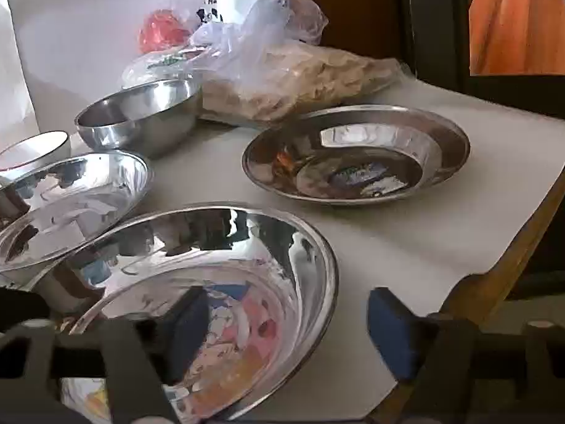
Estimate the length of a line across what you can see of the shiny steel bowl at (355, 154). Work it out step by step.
Physical span ≈ 15.7 cm
Edge pixels: (243, 155), (468, 155)
Apparent span = 468 - 243 = 225 px
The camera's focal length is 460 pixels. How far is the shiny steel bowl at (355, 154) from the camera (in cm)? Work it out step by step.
Depth = focal length · physical span / apparent span = 460 · 15.7 / 225 = 32.1 cm
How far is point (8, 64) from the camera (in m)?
0.46
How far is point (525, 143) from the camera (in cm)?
32.7
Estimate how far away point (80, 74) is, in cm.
52.7
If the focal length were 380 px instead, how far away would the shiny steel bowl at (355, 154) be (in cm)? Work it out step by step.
Depth = focal length · physical span / apparent span = 380 · 15.7 / 225 = 26.5 cm
